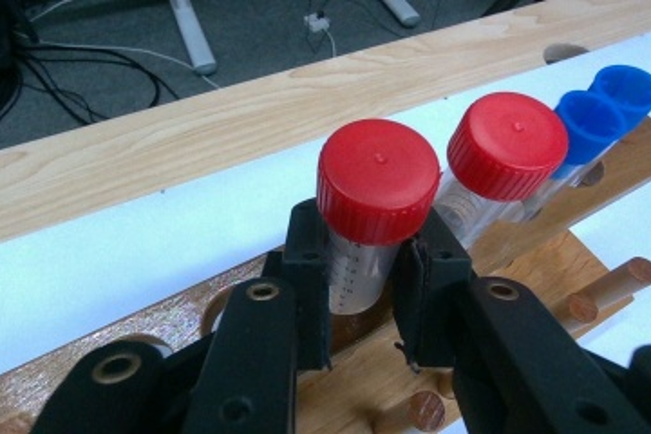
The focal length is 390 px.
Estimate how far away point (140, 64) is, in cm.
126.7
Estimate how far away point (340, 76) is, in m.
0.317
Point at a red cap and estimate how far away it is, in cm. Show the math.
Pixel: (378, 163)
Edges: (377, 120), (377, 245)
Span in pixels = 245 - 120 = 125 px
Physical span: about 2.4 cm
Depth = focal length * physical span / span in pixels = 390 * 2.4 / 125 = 7.5 cm
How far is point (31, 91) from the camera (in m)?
1.189
